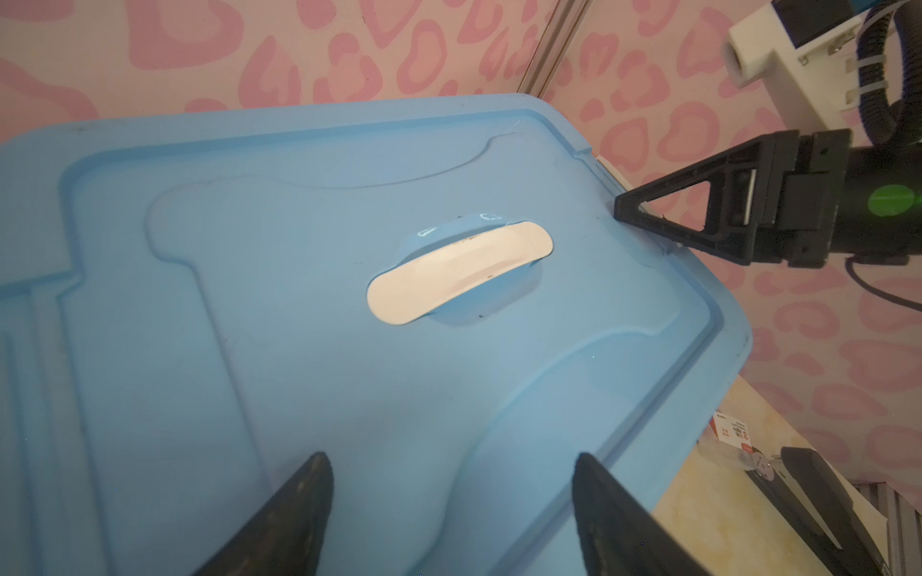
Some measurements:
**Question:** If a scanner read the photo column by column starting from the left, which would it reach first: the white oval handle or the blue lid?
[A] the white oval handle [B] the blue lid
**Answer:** B

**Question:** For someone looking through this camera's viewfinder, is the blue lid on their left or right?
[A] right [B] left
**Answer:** B

